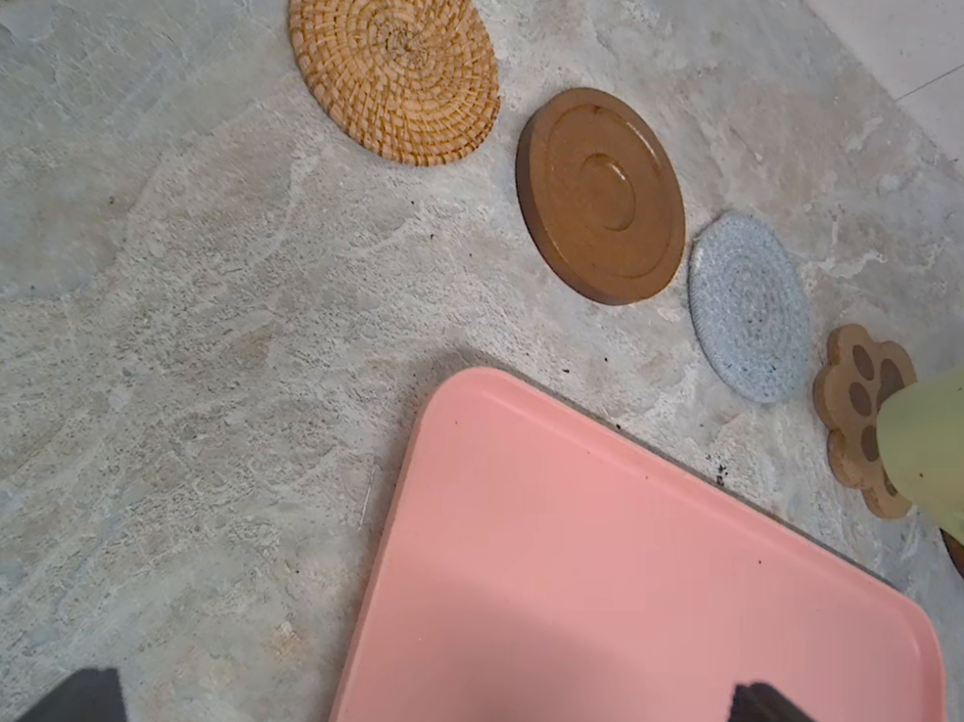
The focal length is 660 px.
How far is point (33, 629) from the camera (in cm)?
19.3
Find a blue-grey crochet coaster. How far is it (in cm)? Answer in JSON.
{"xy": [749, 307], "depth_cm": 38.7}
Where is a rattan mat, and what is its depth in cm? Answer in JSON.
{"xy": [393, 48], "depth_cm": 29.8}
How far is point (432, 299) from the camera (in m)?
0.286
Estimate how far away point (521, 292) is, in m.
0.312
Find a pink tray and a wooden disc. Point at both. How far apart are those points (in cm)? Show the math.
Pink tray: pixel (536, 566), depth ≈ 28.2 cm
Wooden disc: pixel (602, 198), depth ≈ 34.2 cm
Difference across the image ≈ 16.5 cm
Depth difference = 34.2 - 28.2 = 6.0 cm
Total distance = √(difference across the image² + depth difference²) = √(16.5² + 6.0²) = 17.6 cm
